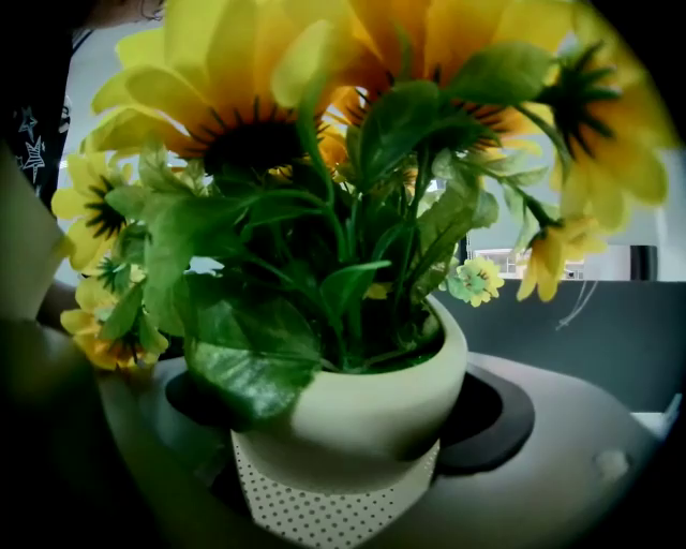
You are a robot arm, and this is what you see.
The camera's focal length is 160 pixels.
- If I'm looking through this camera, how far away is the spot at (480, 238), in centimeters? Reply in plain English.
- About 44.2 centimetres from the camera.
